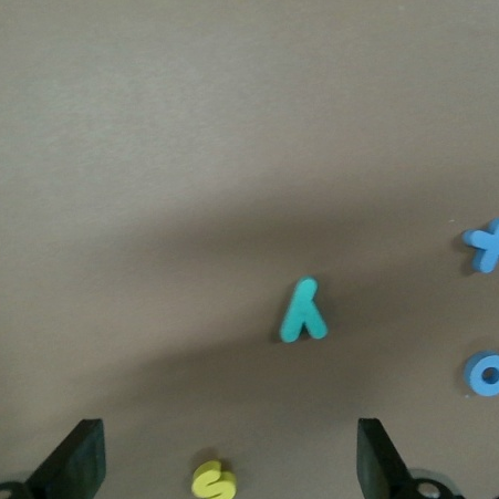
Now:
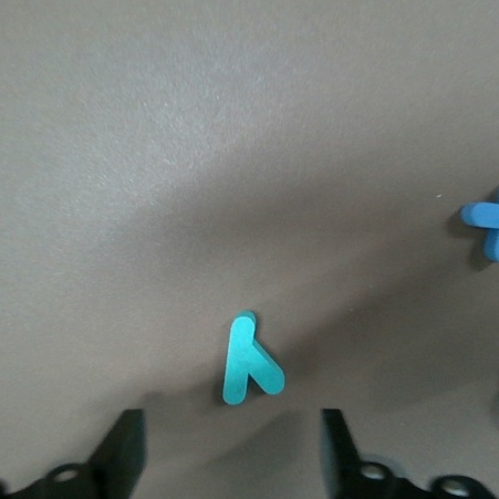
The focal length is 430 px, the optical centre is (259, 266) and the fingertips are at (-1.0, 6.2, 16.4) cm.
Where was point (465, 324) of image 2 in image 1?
[450, 311]
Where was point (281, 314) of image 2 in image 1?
[331, 283]
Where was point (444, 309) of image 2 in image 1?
[439, 298]
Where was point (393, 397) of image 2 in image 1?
[392, 355]
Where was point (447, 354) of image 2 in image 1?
[434, 330]
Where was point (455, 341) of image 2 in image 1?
[441, 321]
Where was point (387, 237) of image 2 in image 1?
[412, 242]
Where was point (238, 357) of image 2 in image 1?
[297, 308]
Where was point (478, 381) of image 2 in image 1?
[451, 351]
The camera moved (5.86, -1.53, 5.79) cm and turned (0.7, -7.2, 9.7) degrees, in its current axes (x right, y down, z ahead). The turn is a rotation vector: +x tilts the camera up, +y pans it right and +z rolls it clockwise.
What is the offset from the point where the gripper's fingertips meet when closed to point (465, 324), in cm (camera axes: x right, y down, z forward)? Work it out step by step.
Match in image 1: (450, 311)
Lens distortion: small
With the camera's turn undone = (450, 311) rotated by (-0.7, 7.2, -9.7) degrees = (525, 280)
Disparity in x = 525 - 465 = 60 px
Pixels from centre = 525 - 259 = 266 px
Depth = (focal length × move right - pixels from centre × move ahead) / disparity = (430 × 5.86 - 266 × 5.79) / 60 = (2519.8 - 1540.14) / 60 = 979.66 / 60 = 16.3 cm
Right of the camera = (x - centre x) × depth / focal length = (465 - 259) × 16.3 / 430 = 7.8 cm
Down from the camera = (y - centre y) × depth / focal length = (324 - 266) × 16.3 / 430 = 2.2 cm
Offset = (right, down, depth) - fingertips = (7.8, 2.2, 16.3) - (-1.0, 6.2, 16.4) = (8.8, -4.0, -0.1) cm
Between the fingers? no
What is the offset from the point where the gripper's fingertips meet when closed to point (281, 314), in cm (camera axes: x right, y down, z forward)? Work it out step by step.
Match in image 1: (331, 283)
Lens distortion: small
With the camera's turn undone = (331, 283) rotated by (-0.7, 7.2, -9.7) degrees = (390, 271)
Disparity in x = 390 - 281 = 109 px
Pixels from centre = 390 - 259 = 131 px
Depth = (focal length × move right - pixels from centre × move ahead) / disparity = (430 × 5.86 - 131 × 5.79) / 109 = (2519.8 - 758.49) / 109 = 1761.31 / 109 = 16.2 cm
Right of the camera = (x - centre x) × depth / focal length = (281 - 259) × 16.2 / 430 = 0.8 cm
Down from the camera = (y - centre y) × depth / focal length = (314 - 266) × 16.2 / 430 = 1.8 cm
Offset = (right, down, depth) - fingertips = (0.8, 1.8, 16.2) - (-1.0, 6.2, 16.4) = (1.8, -4.4, -0.2) cm
Between the fingers? no
